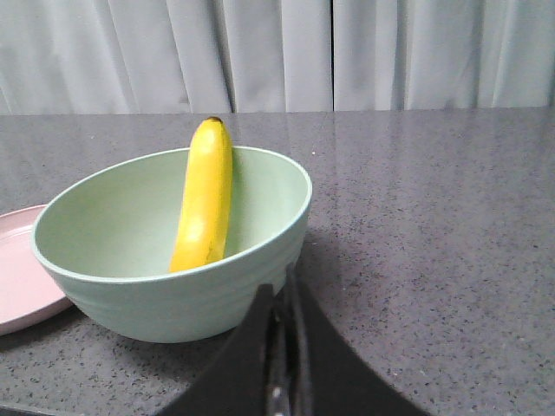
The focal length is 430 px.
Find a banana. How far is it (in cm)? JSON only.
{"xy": [206, 192], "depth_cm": 34.9}
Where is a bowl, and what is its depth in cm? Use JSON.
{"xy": [102, 238], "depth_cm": 36.3}
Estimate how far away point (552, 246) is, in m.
0.379
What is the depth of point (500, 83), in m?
0.698
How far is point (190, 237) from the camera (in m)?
0.331
